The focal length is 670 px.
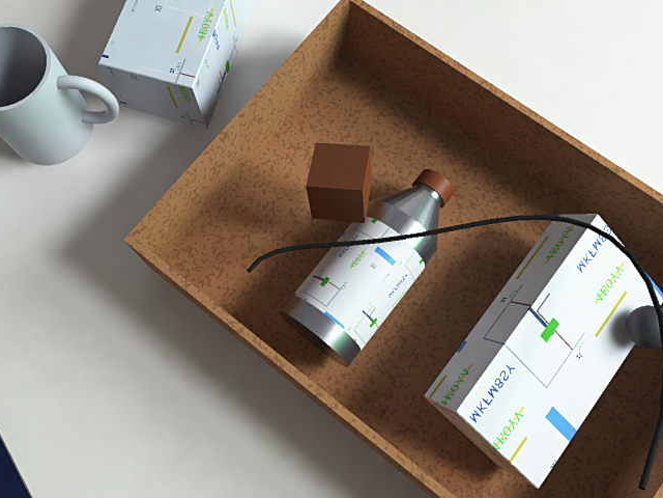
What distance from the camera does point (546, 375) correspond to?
460 mm

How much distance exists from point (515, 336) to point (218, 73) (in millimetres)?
319

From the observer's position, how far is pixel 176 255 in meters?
0.541

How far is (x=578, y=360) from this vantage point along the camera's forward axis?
0.471 meters

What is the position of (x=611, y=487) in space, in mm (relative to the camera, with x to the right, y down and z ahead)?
(200, 170, 490)

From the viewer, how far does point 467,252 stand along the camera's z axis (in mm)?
544

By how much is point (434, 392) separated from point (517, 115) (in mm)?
213

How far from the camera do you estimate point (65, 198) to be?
55.7 centimetres

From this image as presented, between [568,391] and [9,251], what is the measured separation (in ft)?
1.455

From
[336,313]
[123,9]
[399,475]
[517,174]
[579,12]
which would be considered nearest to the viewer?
[336,313]

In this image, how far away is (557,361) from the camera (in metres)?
0.463

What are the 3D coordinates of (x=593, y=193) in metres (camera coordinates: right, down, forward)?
(0.200, -0.043, 0.526)

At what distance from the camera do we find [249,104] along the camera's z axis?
19.70 inches

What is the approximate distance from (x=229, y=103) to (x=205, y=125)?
0.107 feet

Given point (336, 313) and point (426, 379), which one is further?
point (426, 379)

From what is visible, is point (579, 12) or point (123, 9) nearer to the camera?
point (123, 9)

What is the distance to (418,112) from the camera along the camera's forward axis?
58.0 cm
